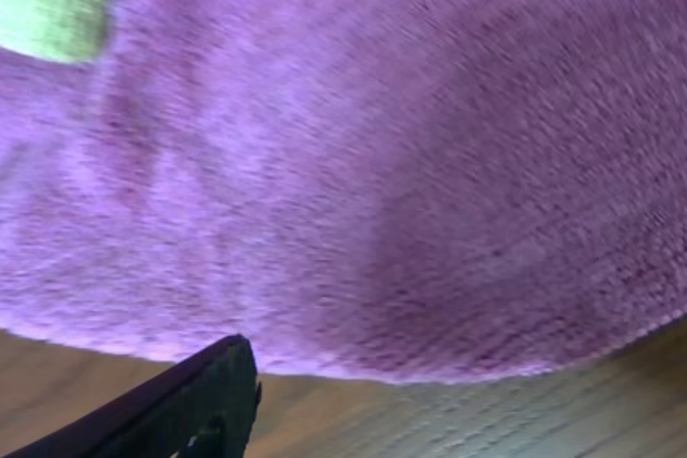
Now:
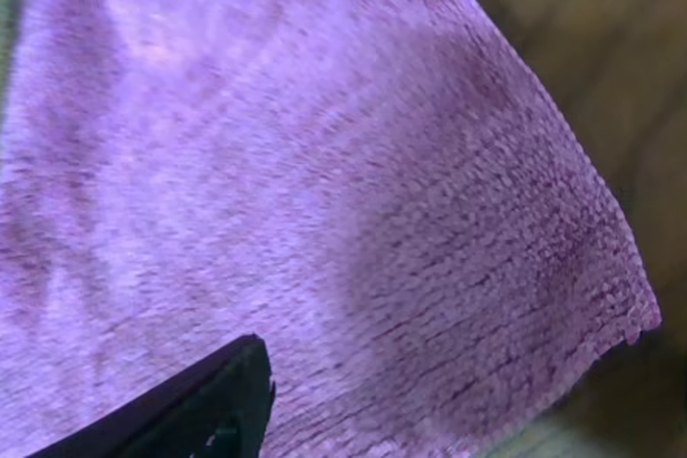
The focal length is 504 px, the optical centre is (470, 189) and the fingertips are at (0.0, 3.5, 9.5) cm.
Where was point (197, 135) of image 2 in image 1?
[329, 23]
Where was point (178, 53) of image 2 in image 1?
out of view
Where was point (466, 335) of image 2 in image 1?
[635, 227]
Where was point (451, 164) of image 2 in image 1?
[630, 66]
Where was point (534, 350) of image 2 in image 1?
out of view
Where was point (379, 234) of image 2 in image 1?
[549, 128]
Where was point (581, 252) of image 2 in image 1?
out of view
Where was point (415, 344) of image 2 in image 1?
[579, 235]
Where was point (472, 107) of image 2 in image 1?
[651, 14]
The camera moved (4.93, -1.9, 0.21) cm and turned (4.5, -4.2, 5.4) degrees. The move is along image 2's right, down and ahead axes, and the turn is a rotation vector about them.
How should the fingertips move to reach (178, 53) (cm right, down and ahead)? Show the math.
Match in image 1: out of view, so can't triangulate
Estimated depth: about 14.0 cm
Right of the camera = (x - centre x) * depth / focal length = (178 - 470) * 14.0 / 504 = -8.1 cm
Down from the camera = (y - centre y) * depth / focal length = (53 - 189) * 14.0 / 504 = -3.8 cm
From the fingertips = (right, down, depth) - fingertips = (-8.1, -3.8, 14.0) - (0.0, 3.5, 9.5) = (-8.1, -7.3, 4.5) cm
If I closed now, would that point be between the fingertips? no
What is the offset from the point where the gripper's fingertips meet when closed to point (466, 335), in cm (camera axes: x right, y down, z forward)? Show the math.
Match in image 1: (635, 227)
Lens distortion: small
Corrected for the turn = (635, 227) rotated by (-4.5, 4.2, -5.4) degrees = (683, 251)
Shift in x = 683 - 466 = 217 px
Pixels from centre = 683 - 470 = 213 px
Depth = (focal length * move right - pixels from centre * move ahead) / shift = (504 * 4.93 - 213 * 0.21) / 217 = (2484.72 - 44.73) / 217 = 2439.99 / 217 = 11.2 cm
Right of the camera = (x - centre x) * depth / focal length = (466 - 470) * 11.2 / 504 = -0.1 cm
Down from the camera = (y - centre y) * depth / focal length = (335 - 189) * 11.2 / 504 = 3.2 cm
From the fingertips = (right, down, depth) - fingertips = (-0.1, 3.2, 11.2) - (0.0, 3.5, 9.5) = (-0.1, -0.3, 1.7) cm
If I closed now, would that point be between the fingertips? no
